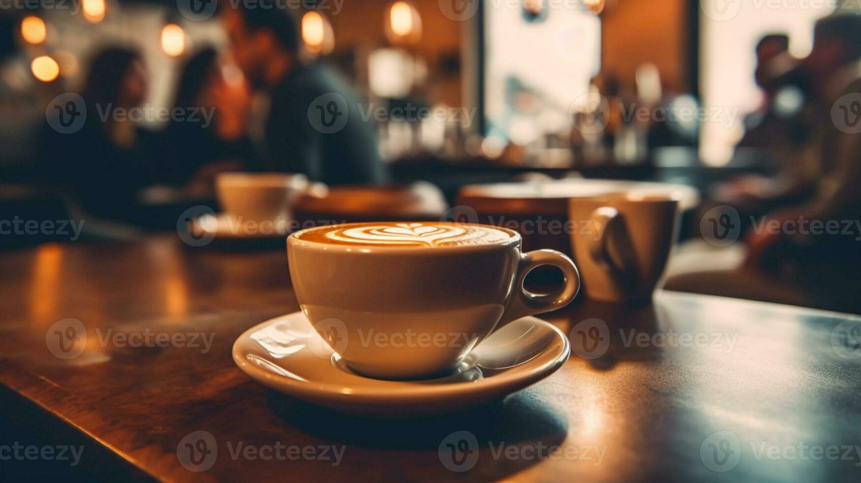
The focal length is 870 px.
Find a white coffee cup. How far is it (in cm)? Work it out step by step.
Pixel: (416, 296)
Edge pixels: (300, 302), (579, 286)
Span in the image = √((579 - 300)² + (302 - 286)²) = 279 px
Real span ≈ 12.3 cm
Distance from the camera = focal length × real span / span in the image = 870 × 12.3 / 279 = 38.4 cm
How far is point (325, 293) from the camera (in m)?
0.386
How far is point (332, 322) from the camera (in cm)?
39.3
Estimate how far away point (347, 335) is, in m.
0.389
